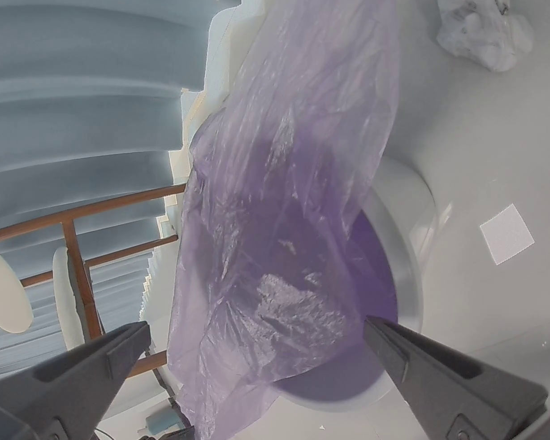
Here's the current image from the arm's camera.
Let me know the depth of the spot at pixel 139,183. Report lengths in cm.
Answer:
66.1
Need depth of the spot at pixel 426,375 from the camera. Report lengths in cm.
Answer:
5.5
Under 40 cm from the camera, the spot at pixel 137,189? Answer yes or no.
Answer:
no
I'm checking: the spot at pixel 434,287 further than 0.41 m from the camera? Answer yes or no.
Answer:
no
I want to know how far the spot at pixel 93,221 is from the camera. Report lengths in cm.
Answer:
68.6
